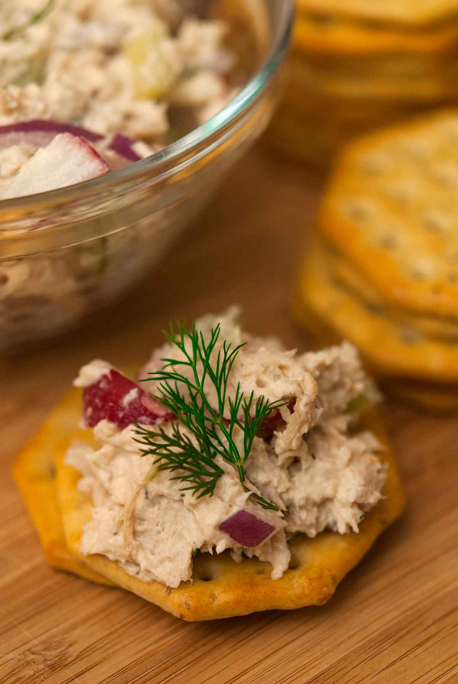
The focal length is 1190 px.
Please report the distance between the lens and the cracker near [248, 575].
a) 13 inches
b) 20 inches
c) 31 inches
d) 8 inches
d
How far apart, point to point, are the dill sprig near [203, 414] and the cracker near [248, 575]?
a) 2 inches
b) 1 inch
b
Estimate depth: the creamy salad spread near [276, 461].
a) 5 inches
b) 8 inches
c) 3 inches
b
Tell me how far into the scene pixel [150, 568] sits, measured from the camera.
a) 17 inches
b) 4 inches
c) 8 inches
d) 2 inches
c
From the camera, how far is the dill sprig near [203, 414]?
a) 16 inches
b) 8 inches
b
Pixel [160, 504] is how far from the camera?
a) 2 inches
b) 1 inch
c) 4 inches
d) 8 inches
d
